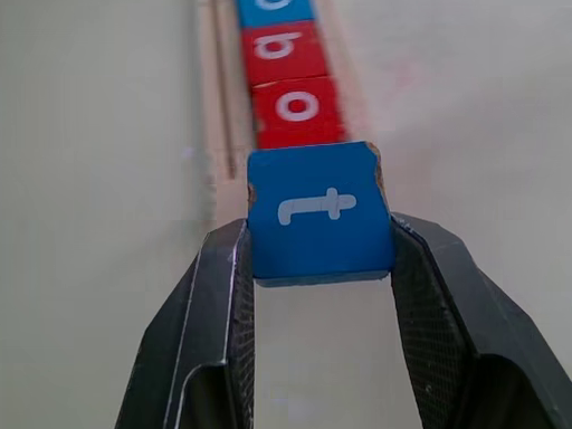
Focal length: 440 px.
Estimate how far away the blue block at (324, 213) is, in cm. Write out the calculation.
Physical size ≈ 3.1 cm
Edge pixels: (248, 220), (387, 208)
Apparent size = √((387 - 248)² + (220 - 208)²) = 140 px
Depth = focal length × physical size / apparent size = 440 × 3.1 / 140 = 9.7 cm
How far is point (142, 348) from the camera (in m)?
0.062
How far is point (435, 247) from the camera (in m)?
0.075
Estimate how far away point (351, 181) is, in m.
0.102
